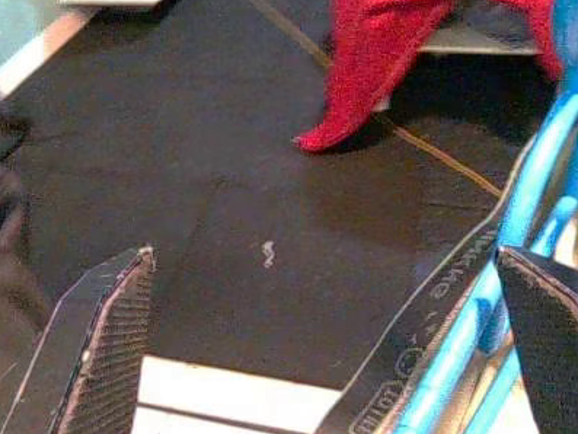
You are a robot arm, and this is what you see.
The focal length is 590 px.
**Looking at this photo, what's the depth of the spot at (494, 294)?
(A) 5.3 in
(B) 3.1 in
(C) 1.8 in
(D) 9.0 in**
(A)

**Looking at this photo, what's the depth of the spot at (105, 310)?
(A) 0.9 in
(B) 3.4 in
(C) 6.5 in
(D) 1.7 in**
(B)

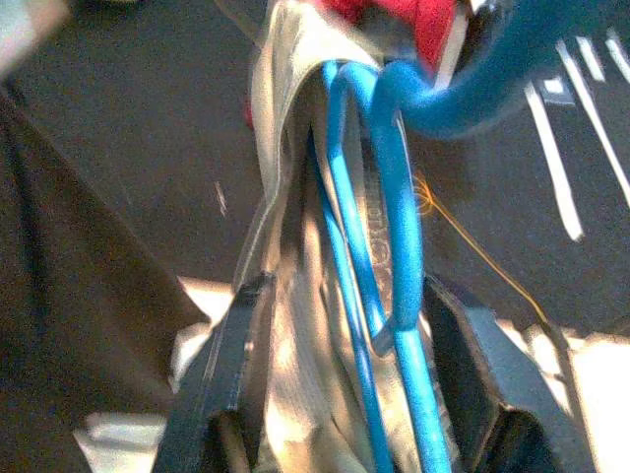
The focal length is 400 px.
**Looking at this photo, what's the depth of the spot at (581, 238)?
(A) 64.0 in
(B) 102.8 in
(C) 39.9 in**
(C)

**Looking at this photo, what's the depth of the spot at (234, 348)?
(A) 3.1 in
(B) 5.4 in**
(A)

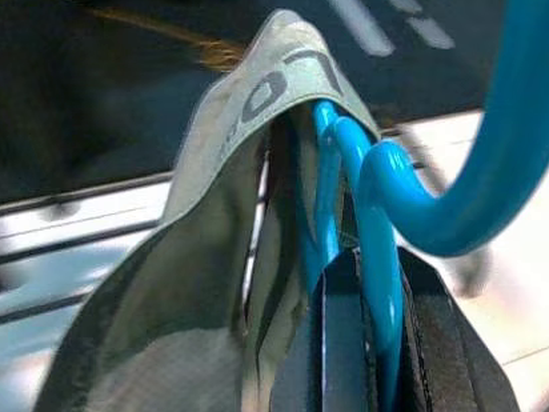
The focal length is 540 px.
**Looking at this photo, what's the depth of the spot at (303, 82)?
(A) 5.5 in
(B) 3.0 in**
(A)

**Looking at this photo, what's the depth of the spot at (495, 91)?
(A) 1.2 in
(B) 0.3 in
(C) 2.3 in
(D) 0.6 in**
(C)

